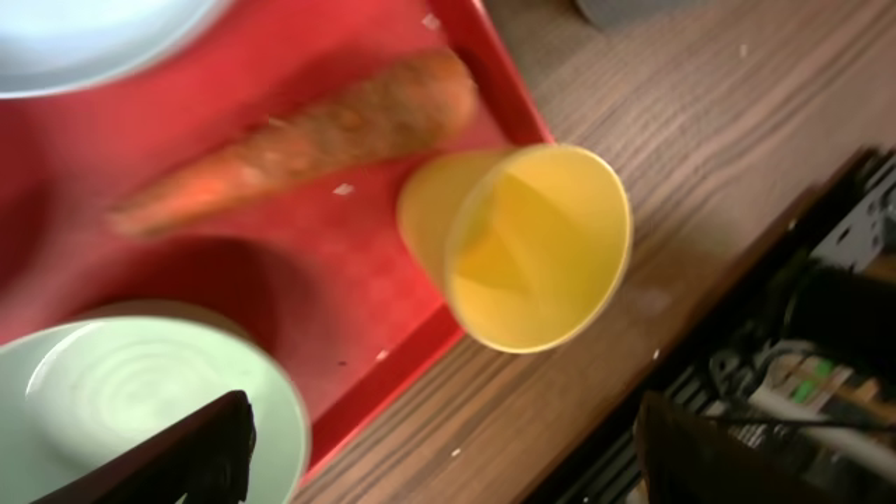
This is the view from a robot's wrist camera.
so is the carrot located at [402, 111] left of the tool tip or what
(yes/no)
Yes.
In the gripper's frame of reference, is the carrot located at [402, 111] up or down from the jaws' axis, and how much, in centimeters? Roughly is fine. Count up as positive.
4
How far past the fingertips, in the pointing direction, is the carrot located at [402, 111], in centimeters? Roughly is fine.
11
